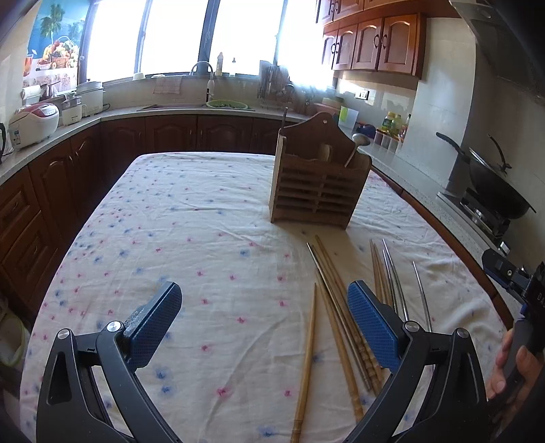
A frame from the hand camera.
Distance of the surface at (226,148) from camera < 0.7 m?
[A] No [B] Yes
[A]

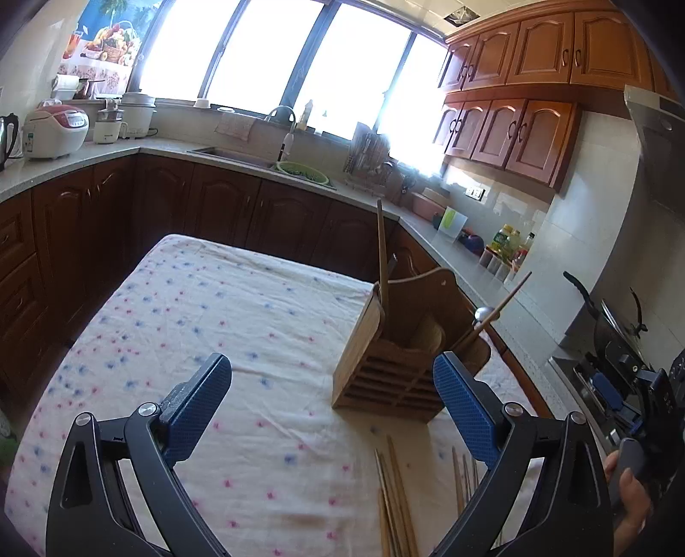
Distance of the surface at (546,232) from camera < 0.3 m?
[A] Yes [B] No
[B]

